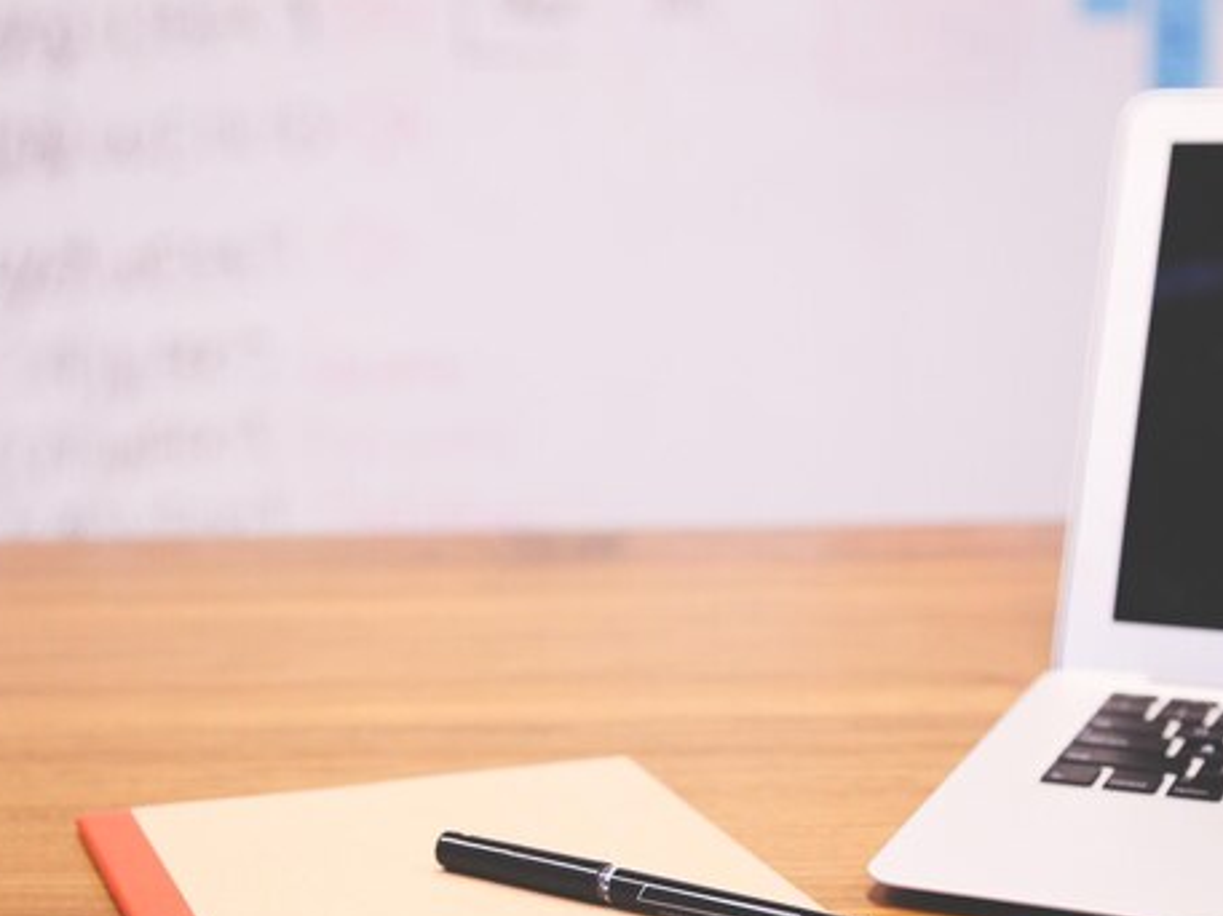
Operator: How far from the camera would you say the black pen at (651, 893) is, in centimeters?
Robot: The range from the camera to the black pen at (651, 893) is 91.8 cm.
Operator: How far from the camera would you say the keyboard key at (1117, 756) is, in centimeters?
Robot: The range from the camera to the keyboard key at (1117, 756) is 102.9 cm.
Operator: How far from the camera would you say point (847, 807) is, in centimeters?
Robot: The range from the camera to point (847, 807) is 104.5 cm.
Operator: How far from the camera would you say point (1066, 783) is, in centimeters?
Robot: The range from the camera to point (1066, 783) is 100.9 cm.
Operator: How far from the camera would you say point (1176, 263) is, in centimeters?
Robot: The range from the camera to point (1176, 263) is 114.5 cm.
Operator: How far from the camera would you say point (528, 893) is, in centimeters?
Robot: The range from the camera to point (528, 893) is 94.3 cm.
